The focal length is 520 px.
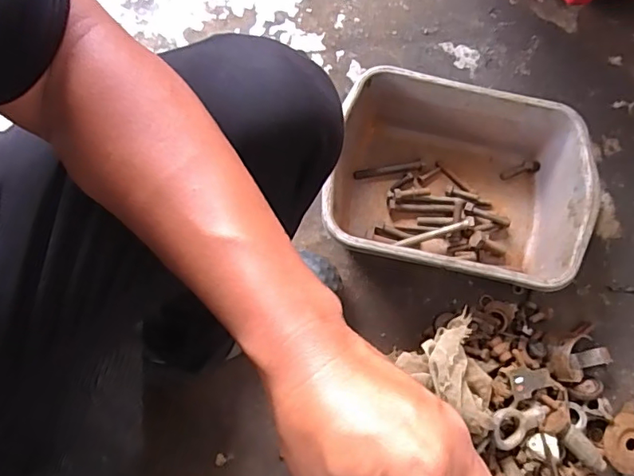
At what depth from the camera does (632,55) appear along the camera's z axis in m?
0.792

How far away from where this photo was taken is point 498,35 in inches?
32.37

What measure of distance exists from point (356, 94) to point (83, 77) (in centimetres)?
47.8

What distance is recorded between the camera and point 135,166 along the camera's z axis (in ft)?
0.858

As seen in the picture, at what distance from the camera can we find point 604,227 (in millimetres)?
726

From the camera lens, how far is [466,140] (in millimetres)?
763

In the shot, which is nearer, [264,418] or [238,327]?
[238,327]

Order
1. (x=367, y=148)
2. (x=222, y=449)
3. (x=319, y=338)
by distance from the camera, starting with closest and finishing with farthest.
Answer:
(x=319, y=338) → (x=222, y=449) → (x=367, y=148)

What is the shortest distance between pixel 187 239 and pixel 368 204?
0.514m

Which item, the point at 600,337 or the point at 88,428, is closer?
the point at 88,428

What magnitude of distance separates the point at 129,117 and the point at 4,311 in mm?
172

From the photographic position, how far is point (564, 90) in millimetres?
794

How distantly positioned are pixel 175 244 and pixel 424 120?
56.3 centimetres

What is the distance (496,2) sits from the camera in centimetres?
83.1

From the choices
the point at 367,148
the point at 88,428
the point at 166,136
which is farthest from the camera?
the point at 367,148

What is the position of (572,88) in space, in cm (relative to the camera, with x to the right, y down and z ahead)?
(41.2, -24.1, 79.1)

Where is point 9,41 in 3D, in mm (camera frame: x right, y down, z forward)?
(-141, -91, 248)

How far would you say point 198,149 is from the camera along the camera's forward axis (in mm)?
271

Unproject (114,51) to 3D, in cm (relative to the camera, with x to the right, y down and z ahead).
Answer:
(-10.4, -9.7, 27.3)

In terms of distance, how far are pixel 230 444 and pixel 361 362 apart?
49.0cm

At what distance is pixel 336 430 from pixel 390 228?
1.762 feet

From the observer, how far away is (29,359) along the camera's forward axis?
36.6cm

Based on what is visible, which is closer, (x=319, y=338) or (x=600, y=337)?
(x=319, y=338)
